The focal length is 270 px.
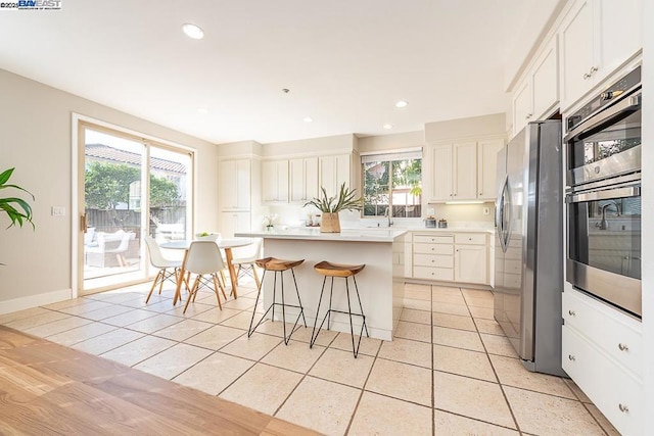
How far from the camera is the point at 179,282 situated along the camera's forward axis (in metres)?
3.35

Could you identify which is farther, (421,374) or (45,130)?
(45,130)

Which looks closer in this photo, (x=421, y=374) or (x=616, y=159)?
(x=616, y=159)

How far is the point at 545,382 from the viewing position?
69.2 inches

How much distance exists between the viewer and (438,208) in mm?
4586

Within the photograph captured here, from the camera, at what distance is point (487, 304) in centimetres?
330

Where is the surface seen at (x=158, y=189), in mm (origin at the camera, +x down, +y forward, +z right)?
(-491, 4555, -2883)

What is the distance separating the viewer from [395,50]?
249 cm

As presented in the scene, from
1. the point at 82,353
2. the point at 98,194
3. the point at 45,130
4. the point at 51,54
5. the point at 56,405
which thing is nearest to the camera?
the point at 56,405

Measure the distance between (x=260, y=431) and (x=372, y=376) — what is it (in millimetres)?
807

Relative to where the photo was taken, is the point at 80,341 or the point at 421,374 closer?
the point at 421,374

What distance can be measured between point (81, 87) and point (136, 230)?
2.06m

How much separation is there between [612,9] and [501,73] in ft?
5.43

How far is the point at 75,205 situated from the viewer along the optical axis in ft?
11.3

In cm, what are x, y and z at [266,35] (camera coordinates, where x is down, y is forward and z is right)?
(-157, 229, -52)

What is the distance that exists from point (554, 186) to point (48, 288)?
205 inches

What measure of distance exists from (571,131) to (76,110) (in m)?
5.15

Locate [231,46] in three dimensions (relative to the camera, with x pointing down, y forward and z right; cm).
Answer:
(-157, 243, -87)

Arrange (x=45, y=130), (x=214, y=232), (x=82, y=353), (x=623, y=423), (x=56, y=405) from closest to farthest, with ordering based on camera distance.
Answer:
(x=623, y=423), (x=56, y=405), (x=82, y=353), (x=45, y=130), (x=214, y=232)

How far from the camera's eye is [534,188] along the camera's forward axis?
1.82m

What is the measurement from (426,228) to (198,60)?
3.87 metres

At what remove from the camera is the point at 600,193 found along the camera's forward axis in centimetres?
136

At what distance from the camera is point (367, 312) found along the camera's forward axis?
7.87 ft
